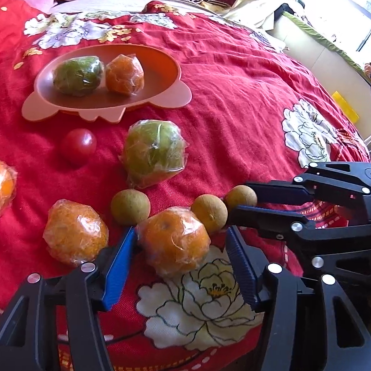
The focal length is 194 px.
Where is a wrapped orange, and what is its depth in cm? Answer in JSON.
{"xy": [176, 239], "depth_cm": 9.9}
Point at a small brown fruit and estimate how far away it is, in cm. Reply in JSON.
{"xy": [241, 197], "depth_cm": 13.7}
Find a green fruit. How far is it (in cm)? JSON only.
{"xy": [78, 76], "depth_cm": 14.3}
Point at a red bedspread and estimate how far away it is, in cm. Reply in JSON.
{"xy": [243, 108], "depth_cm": 19.1}
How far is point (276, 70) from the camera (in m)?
0.302
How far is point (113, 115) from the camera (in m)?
0.138
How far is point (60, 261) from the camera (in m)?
0.086
